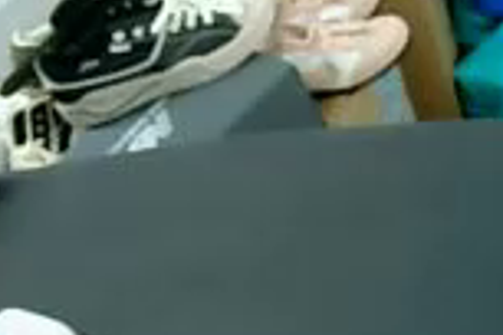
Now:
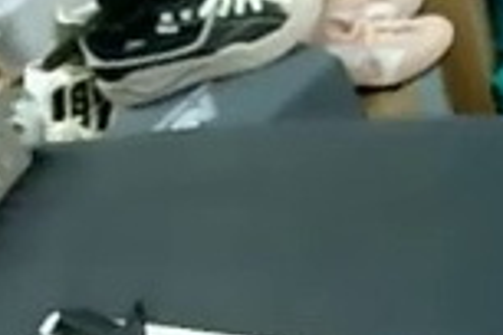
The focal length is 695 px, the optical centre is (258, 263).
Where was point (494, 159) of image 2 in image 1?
[439, 166]
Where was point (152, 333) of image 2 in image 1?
out of view
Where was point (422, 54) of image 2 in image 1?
[378, 55]
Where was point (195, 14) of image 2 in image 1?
[147, 31]
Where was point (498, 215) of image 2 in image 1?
[443, 224]
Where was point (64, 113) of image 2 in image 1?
[25, 136]
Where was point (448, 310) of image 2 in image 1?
[394, 326]
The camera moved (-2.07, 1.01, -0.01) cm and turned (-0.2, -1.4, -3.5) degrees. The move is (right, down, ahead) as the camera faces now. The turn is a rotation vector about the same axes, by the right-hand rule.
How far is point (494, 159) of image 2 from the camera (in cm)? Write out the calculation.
In image 1: (439, 166)
Lens distortion: too large to triangulate
Estimated depth ≈ 38.5 cm
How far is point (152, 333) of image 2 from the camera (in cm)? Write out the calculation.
In image 1: out of view, so can't triangulate
Estimated depth ≈ 38.0 cm
